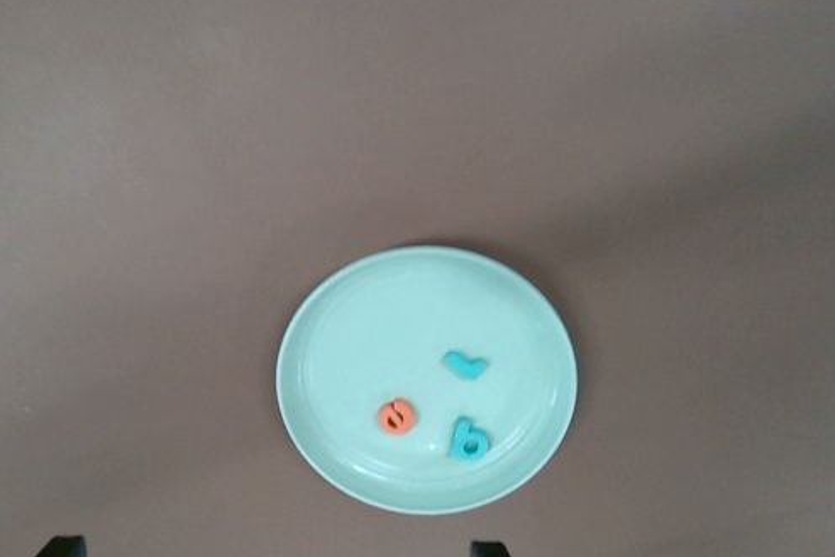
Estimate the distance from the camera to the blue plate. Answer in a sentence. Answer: The distance between the lens and the blue plate is 45.4 centimetres.
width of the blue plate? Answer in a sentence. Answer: The width across the blue plate works out to 19.8 centimetres.
